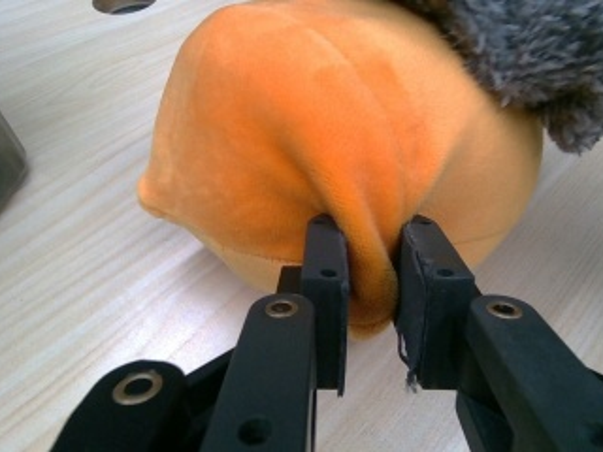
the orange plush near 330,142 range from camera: 8.2 centimeters
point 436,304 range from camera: 7.2 centimeters
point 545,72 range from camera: 9.8 centimeters
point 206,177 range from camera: 10.2 centimeters
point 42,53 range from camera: 28.8 centimeters
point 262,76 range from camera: 8.6 centimeters
